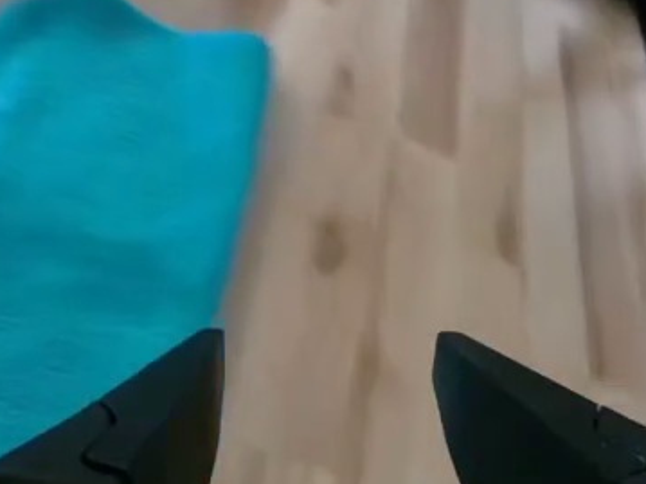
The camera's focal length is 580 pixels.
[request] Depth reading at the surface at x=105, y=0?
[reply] 328 millimetres
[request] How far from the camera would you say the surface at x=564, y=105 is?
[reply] 467 millimetres
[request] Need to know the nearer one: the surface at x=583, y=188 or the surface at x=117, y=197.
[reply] the surface at x=117, y=197
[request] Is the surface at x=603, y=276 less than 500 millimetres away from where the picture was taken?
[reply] yes
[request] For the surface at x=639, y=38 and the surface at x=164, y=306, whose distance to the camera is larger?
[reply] the surface at x=639, y=38
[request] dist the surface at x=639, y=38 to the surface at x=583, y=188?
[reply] 255 millimetres
